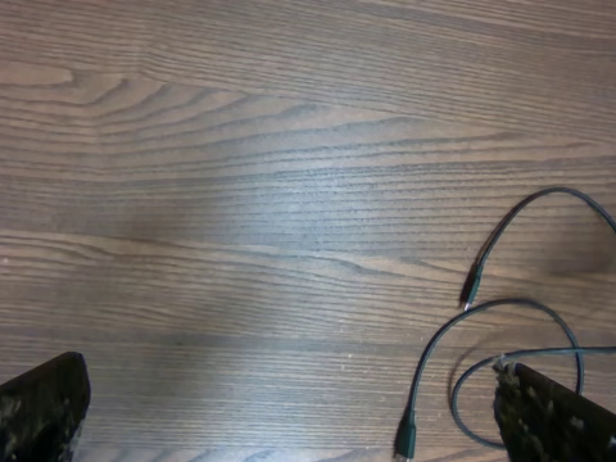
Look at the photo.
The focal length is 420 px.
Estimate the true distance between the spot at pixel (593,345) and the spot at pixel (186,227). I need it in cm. 38.5 centimeters
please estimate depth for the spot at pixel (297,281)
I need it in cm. 34.2 centimeters
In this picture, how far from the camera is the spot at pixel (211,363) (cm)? 33.0 centimeters
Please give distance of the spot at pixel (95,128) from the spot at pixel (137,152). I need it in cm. 3.6 centimeters
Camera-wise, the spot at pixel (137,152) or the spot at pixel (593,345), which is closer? The spot at pixel (137,152)
